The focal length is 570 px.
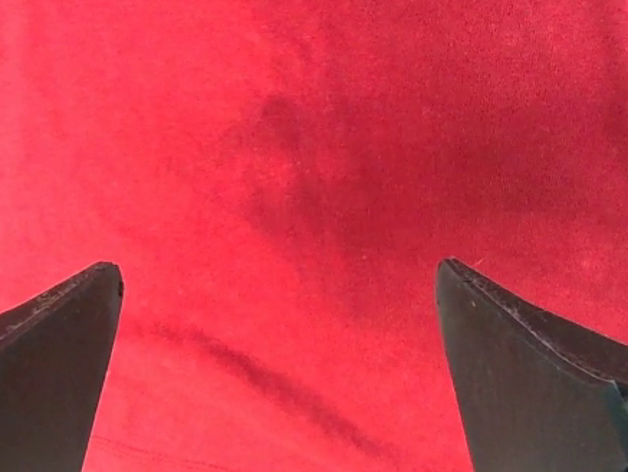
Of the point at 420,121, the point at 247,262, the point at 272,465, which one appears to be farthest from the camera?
the point at 272,465

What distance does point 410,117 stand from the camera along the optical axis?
166 mm

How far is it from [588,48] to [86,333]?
0.464ft

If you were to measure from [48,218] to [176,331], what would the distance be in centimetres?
7.2

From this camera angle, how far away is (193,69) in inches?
7.15

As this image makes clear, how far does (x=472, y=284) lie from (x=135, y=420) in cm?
20.8

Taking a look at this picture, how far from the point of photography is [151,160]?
0.203 m

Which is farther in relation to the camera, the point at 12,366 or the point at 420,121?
the point at 420,121

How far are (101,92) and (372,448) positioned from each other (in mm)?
171

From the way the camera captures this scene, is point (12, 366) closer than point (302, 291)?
Yes

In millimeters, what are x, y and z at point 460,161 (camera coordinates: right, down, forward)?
(43, -22, 167)

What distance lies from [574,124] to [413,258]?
63 mm

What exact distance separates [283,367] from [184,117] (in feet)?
0.342

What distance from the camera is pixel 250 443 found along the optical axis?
254 mm

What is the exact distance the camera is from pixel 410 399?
21.3 cm

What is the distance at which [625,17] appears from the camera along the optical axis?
0.138 meters

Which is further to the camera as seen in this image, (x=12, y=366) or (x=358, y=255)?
(x=358, y=255)

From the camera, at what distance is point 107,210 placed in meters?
0.220

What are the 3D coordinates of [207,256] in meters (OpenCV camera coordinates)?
(-0.040, 0.008, 0.214)

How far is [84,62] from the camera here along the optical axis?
0.635ft

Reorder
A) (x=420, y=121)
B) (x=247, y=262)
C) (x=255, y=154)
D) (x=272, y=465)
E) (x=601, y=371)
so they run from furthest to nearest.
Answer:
(x=272, y=465) → (x=247, y=262) → (x=255, y=154) → (x=420, y=121) → (x=601, y=371)

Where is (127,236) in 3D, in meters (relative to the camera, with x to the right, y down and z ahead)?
(-0.074, 0.000, 0.223)

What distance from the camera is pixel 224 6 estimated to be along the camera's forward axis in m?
0.169
